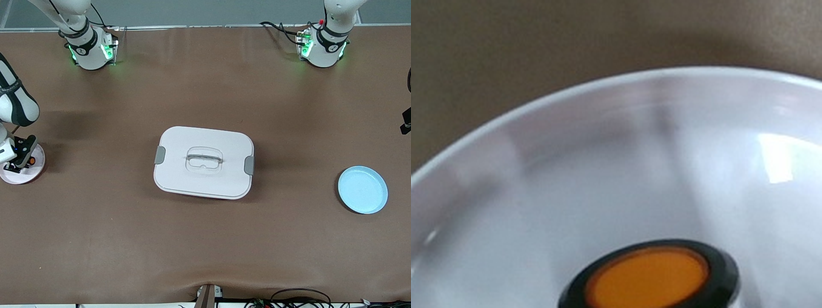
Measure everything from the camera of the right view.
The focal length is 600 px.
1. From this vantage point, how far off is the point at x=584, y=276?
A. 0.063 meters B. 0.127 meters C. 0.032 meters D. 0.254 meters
B
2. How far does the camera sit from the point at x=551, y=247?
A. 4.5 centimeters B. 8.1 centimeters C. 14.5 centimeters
C
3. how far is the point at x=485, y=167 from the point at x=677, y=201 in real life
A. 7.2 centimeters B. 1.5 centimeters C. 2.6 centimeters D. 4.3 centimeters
D
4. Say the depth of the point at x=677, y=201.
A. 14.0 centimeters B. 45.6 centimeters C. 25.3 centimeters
A
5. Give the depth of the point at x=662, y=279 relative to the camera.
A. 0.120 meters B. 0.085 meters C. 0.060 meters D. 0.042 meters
A
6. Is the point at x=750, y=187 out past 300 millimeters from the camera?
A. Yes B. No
B
